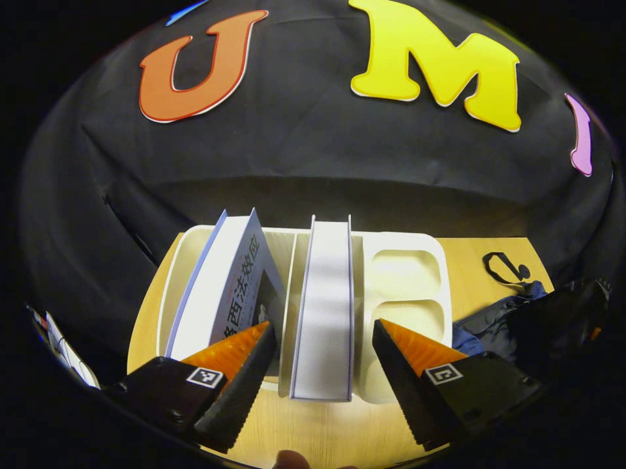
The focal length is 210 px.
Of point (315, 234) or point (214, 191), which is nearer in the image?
point (315, 234)

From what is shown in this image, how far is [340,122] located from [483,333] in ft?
1.560

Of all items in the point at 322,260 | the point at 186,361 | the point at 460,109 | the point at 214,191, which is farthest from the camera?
the point at 214,191

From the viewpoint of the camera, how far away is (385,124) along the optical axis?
0.853ft

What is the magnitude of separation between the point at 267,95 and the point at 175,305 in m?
0.347

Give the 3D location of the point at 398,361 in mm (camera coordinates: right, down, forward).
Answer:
(44, 77, 84)

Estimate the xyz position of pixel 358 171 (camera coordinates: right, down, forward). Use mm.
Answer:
(77, -122, 330)

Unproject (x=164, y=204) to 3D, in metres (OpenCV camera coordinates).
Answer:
(-0.361, -0.083, 0.400)

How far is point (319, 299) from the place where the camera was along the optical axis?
122mm

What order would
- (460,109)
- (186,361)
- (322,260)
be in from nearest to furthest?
1. (186,361)
2. (322,260)
3. (460,109)

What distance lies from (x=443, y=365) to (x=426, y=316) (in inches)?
5.01

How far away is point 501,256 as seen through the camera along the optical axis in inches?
14.21

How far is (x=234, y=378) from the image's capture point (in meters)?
0.068

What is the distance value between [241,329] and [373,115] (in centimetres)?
34.1

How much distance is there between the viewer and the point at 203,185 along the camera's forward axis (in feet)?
1.198

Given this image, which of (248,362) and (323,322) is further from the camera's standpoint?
(323,322)

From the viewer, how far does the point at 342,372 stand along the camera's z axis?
89mm

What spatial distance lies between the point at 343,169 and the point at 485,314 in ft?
1.329

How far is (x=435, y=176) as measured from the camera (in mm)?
308

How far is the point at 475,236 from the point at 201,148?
0.670 m

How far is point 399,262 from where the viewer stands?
0.690 ft

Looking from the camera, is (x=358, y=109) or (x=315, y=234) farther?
(x=358, y=109)

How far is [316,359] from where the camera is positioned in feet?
0.312
